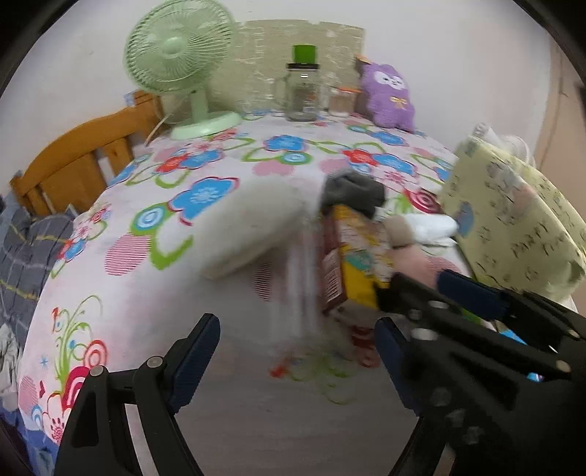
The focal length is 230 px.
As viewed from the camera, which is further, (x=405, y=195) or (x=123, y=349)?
(x=405, y=195)

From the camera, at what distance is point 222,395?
4.13 inches

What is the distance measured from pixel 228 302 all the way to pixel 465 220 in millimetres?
215

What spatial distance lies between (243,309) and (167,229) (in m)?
0.123

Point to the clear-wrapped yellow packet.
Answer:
(351, 252)

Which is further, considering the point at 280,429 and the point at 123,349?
the point at 123,349

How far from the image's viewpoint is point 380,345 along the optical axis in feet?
0.293

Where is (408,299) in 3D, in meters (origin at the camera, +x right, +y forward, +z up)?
(0.053, 0.095, -0.020)

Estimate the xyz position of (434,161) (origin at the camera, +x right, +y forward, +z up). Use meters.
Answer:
(0.256, 0.331, 0.174)

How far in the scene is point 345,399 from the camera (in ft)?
0.343

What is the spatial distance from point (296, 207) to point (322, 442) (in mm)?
146

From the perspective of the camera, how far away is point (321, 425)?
9.5 cm

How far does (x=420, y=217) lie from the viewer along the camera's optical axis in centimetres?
18.2

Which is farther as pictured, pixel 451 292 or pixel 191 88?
pixel 191 88

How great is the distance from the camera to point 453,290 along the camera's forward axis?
118 mm

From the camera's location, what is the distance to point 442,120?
0.558 m

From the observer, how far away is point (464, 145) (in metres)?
0.150

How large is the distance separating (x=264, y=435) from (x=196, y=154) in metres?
0.380
